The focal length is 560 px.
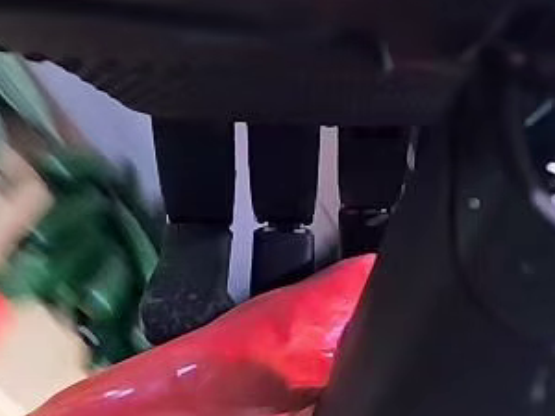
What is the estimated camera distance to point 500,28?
0.172 ft

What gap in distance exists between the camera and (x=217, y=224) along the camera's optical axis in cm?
14.0

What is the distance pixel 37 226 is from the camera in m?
0.542

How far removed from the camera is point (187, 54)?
2.42 inches

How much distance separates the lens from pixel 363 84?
0.065 meters

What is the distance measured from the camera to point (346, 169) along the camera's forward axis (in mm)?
138

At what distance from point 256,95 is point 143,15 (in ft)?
0.068

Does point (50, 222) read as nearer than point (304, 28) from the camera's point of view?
No

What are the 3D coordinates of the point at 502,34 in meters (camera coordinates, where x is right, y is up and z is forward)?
(0.021, 0.016, 0.053)

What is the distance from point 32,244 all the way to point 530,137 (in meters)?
0.529

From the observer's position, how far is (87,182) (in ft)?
2.096

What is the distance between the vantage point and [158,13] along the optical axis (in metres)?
0.055

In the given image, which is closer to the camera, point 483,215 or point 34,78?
point 483,215

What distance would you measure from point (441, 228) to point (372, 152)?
0.248 ft

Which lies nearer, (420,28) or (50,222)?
(420,28)

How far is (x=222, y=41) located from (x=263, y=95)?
17 millimetres

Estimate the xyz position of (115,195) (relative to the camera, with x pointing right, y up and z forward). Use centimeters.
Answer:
(-18.0, 1.2, 66.8)

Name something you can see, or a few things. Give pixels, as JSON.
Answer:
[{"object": "carrot", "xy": [208, 383]}]
